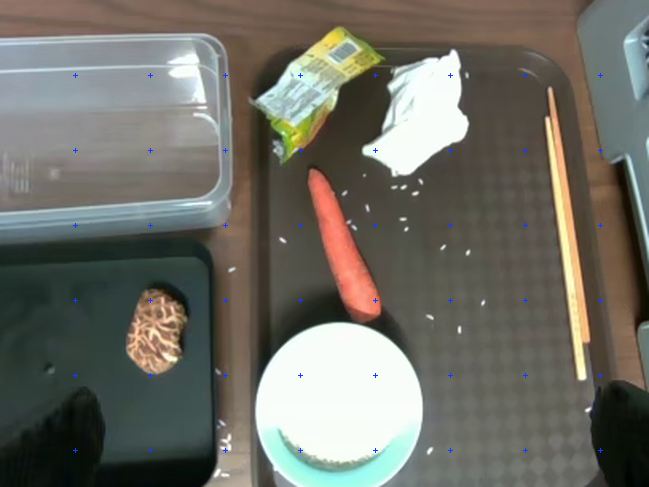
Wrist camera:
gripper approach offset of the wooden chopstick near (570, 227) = 350 mm
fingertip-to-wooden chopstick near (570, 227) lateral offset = 201 mm to the right
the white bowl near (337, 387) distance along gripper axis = 234 mm
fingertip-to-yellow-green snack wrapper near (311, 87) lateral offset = 30 mm to the left
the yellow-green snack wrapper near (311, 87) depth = 431 mm
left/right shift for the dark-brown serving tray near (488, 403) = 116 mm to the right
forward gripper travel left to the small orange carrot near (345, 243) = 306 mm
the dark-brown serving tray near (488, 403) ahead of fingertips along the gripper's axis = 248 mm
